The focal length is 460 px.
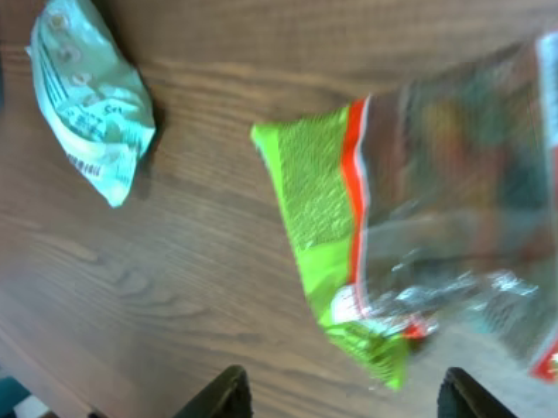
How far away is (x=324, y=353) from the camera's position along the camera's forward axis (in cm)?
26.4

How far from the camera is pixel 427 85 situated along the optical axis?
7.09 inches

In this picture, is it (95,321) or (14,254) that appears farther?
(14,254)

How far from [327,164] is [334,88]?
0.052 m

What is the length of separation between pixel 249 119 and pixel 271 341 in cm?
13.8

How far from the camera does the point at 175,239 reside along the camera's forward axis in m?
0.331

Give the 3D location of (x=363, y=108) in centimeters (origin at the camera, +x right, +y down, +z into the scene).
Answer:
(3.4, -4.0, 18.0)

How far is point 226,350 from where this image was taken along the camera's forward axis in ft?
1.069

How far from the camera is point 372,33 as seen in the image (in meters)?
0.197

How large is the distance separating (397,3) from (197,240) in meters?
0.196

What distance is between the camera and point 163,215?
0.333 meters

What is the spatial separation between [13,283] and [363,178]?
1.712 ft

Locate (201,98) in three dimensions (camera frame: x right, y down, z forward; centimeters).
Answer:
(-4.4, -6.5, 27.8)

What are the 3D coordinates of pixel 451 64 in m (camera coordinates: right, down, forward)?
(0.069, -0.058, 0.178)

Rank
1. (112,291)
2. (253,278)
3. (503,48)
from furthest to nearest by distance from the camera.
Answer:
1. (112,291)
2. (253,278)
3. (503,48)

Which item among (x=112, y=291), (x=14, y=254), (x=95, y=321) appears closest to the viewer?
(x=112, y=291)

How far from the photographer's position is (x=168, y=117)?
302 mm

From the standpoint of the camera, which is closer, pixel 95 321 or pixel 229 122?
pixel 229 122

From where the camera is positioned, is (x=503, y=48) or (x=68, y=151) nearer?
(x=503, y=48)

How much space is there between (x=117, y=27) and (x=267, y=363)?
237mm

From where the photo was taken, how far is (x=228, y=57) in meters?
0.256

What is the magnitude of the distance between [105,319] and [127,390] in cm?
7.1

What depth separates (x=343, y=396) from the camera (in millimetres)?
262
